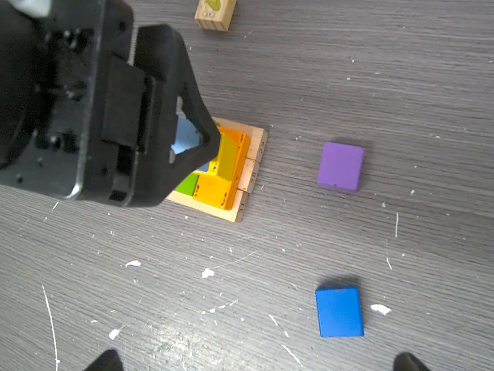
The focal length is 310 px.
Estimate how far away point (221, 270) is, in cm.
26.0
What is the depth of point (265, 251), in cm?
25.1
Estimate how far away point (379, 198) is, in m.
0.23
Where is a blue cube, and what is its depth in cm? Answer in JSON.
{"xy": [339, 313], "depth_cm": 21.5}
